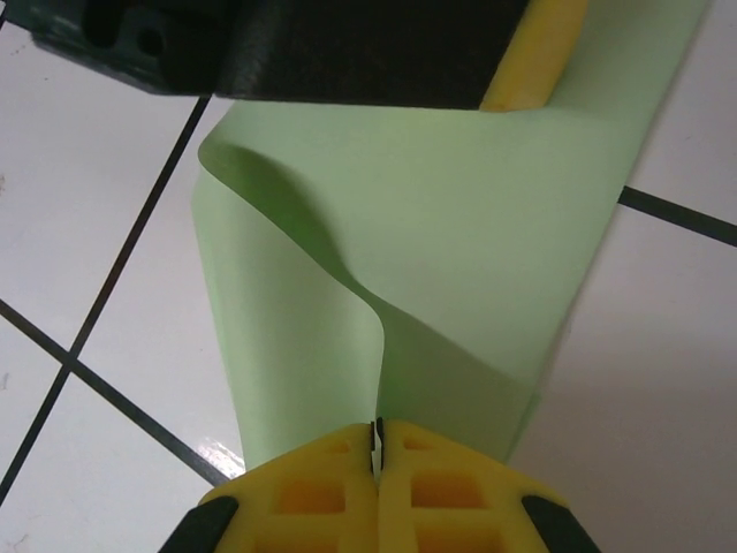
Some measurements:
I want to know how far the paper near [461, 230] is from the camera. Answer: The camera is 102 millimetres from the paper near [461, 230].
Find the distance between the paper near [461, 230] and the spot at pixel [115, 283]. Answer: Somewhere around 98 millimetres.
Checking: how far is the spot at pixel [671, 141] from my camera right now? Answer: Close to 92 millimetres.
camera to the spot at pixel [115, 283] distance pls Answer: About 129 millimetres from the camera.
Along the viewing direction, how far away is the spot at pixel [100, 194]? Answer: The camera is 136 millimetres from the spot at pixel [100, 194].
Of the spot at pixel [448, 475] and the spot at pixel [238, 144], which is a longer way from the camera? Answer: The farther one is the spot at pixel [238, 144].
depth of the spot at pixel [483, 451] Answer: 94 millimetres or so.
how far between the spot at pixel [238, 144] and the spot at pixel [483, 451] Answer: Best guess: 98 millimetres.
